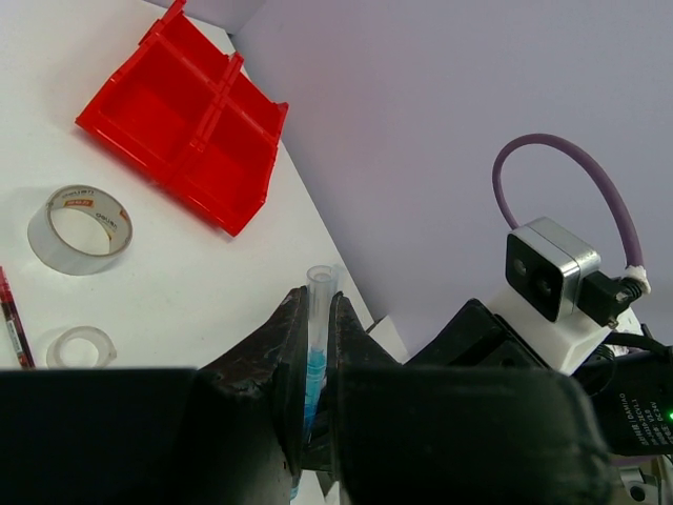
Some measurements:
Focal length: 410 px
[request] Measure the point at (272, 160) to the silvery tape roll at (79, 226), straight line.
[reply] 0.306 meters
[request] Does the gap between the lens and the point at (272, 160) exceed 0.9 meters? Answer yes or no.
[reply] no
[request] Depth of the point at (465, 445) from the viewer?
[reply] 0.030 meters
[request] Would you say the point at (278, 195) sits under 0.97 meters away from the camera? Answer yes or no.
[reply] yes
[request] the camera and the point at (444, 273) more than 0.4 meters apart? Answer yes or no.
[reply] yes
[request] which one closer to camera, the point at (493, 136) or the silvery tape roll at (79, 226)?
[reply] the silvery tape roll at (79, 226)
